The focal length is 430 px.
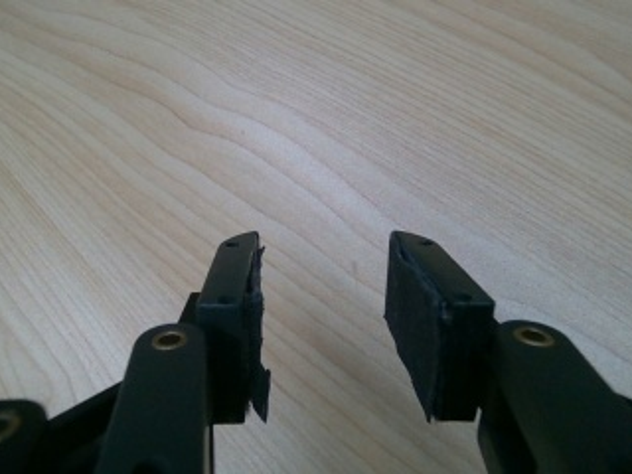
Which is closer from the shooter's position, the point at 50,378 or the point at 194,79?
the point at 50,378

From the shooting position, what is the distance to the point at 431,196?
0.16 meters

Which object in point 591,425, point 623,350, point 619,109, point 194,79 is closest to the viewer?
point 591,425

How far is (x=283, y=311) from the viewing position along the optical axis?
15.0cm

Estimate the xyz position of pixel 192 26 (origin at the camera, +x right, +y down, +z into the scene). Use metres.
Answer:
(-0.062, -0.105, 0.210)

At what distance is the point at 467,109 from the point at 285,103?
0.07 metres

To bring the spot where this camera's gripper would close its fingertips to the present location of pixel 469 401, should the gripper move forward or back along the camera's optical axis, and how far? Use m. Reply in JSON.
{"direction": "back", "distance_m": 0.040}

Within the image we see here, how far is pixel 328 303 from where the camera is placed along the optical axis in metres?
0.15

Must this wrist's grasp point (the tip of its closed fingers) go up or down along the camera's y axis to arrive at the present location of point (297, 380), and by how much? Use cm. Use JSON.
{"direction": "down", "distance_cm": 4.1}

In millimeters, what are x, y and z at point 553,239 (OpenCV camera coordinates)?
(82, 1, 154)

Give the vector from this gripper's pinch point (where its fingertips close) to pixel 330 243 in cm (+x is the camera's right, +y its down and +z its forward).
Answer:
(0.4, -0.4, 4.6)

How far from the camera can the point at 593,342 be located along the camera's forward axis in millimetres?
141

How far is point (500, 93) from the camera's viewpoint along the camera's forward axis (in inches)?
7.06

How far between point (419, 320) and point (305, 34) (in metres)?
0.17

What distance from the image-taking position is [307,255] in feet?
0.52

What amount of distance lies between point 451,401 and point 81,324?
0.13 metres

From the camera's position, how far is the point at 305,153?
175 mm

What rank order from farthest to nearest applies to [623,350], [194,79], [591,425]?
[194,79] > [623,350] > [591,425]

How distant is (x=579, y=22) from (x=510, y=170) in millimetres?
82

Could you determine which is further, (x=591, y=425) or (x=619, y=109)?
(x=619, y=109)

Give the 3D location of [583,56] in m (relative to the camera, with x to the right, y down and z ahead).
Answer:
(0.110, -0.075, 0.184)

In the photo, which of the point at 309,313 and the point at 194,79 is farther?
the point at 194,79

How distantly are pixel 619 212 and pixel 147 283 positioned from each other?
17.1 cm

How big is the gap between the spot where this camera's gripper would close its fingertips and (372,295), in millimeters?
44

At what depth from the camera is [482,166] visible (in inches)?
6.57

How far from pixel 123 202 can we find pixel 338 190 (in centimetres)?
8.8

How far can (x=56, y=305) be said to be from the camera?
0.511ft
